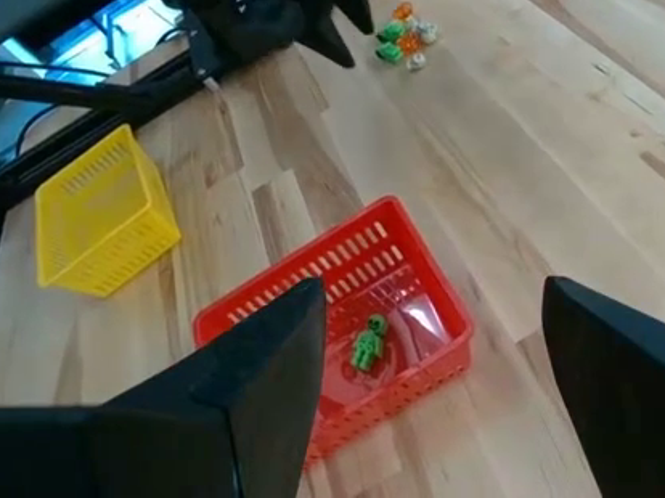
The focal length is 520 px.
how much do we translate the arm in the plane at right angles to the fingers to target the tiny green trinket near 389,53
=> Left by 1.6 centimetres, up by 1.9 centimetres.
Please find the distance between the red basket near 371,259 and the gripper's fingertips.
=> 23.9 centimetres.
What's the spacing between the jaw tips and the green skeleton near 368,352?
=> 21.9 centimetres.
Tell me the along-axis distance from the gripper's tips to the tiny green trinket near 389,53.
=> 42.3 centimetres.
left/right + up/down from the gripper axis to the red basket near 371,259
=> Left by 2.6 centimetres, down by 9.8 centimetres.
